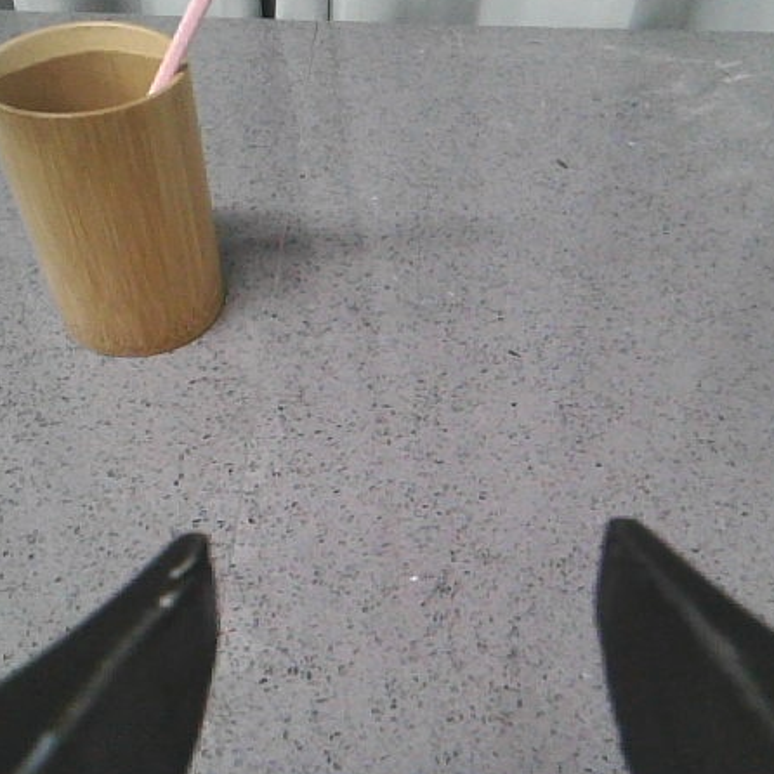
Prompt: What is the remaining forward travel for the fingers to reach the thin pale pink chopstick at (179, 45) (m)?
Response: Roughly 0.258 m.

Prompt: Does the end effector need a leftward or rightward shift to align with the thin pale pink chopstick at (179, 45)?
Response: That's left.

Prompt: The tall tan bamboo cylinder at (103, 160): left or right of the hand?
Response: I'm going with left.

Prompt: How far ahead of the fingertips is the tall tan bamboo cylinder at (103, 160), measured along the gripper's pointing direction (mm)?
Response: I'd say 236 mm.

